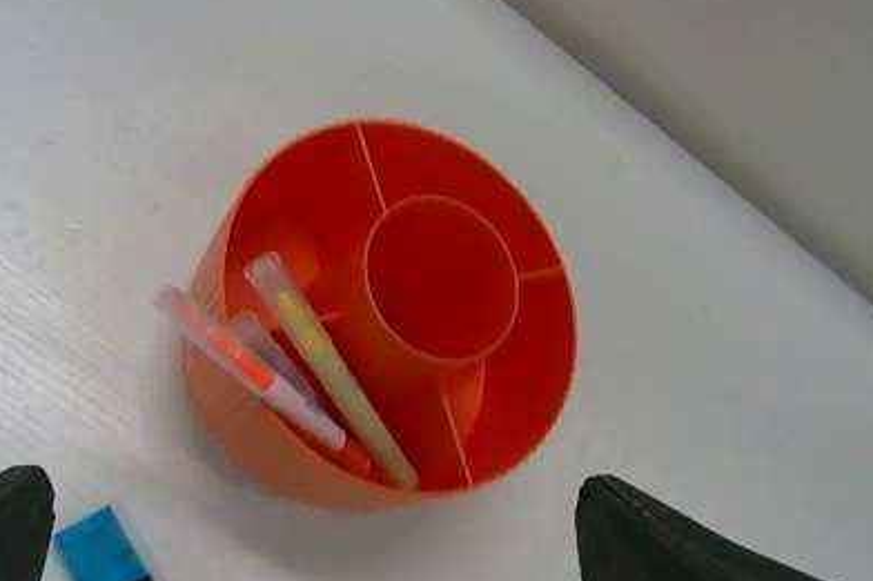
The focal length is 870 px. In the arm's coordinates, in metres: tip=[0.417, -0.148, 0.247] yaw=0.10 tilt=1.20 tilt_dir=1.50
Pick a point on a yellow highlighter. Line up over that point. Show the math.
Yellow highlighter: pixel (268, 274)
Spot straight below the gripper: (95, 570)
Error right in the image: about 0.030 m
Error up in the image: about 0.089 m
Image right, in the arm's axes = (cos(yaw), sin(yaw)) = (cos(0.10), sin(0.10)) = (0.995, 0.100)
Image up, in the arm's axes = (-sin(yaw), cos(yaw)) = (-0.100, 0.995)
Move = error right * image right + error up * image up = 0.030 * (0.995, 0.100) + 0.089 * (-0.100, 0.995) = (0.021, 0.092) m
Target = tip + move = (0.417, -0.148) + (0.021, 0.092) = (0.438, -0.056) m
Distance to move = sqrt(0.021^2 + 0.092^2) = 0.094 m
Lined up before the move (within 0.02 m)? 0.094 >= 0.02, so no
